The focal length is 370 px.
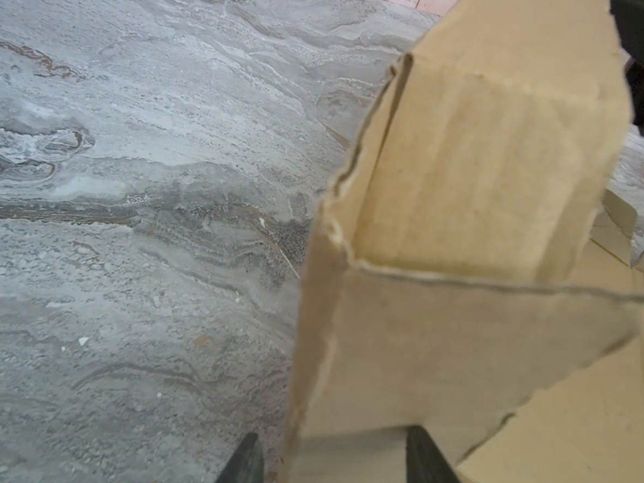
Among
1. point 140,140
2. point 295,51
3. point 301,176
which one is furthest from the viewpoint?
point 295,51

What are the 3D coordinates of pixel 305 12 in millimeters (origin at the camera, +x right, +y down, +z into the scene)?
(-19, -239, 412)

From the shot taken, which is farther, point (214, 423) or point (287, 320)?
point (287, 320)

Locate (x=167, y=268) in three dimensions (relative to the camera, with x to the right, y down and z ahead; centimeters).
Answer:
(-8.3, 1.4, 20.2)

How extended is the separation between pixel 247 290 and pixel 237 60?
209 mm

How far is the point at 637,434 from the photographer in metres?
0.232

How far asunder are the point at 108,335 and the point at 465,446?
0.519ft

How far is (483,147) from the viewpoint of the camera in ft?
0.211

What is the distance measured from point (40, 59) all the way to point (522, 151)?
1.009ft

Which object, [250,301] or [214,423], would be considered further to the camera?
[250,301]

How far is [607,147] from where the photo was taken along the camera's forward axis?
0.062m

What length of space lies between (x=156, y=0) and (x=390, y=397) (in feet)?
1.233

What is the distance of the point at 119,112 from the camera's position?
0.249 metres

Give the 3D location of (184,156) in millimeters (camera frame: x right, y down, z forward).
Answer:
(-91, -52, 247)

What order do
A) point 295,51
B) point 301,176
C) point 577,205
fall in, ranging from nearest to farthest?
point 577,205 < point 301,176 < point 295,51

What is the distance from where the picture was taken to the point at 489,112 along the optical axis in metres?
0.062

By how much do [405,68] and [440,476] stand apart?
74 millimetres

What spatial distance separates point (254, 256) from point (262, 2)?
29.9cm

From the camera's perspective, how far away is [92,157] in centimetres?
22.4

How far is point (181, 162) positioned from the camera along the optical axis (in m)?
0.243

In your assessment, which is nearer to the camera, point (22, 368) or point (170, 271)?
point (22, 368)

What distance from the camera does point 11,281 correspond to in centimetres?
17.5

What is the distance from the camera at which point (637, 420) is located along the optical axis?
23.9cm
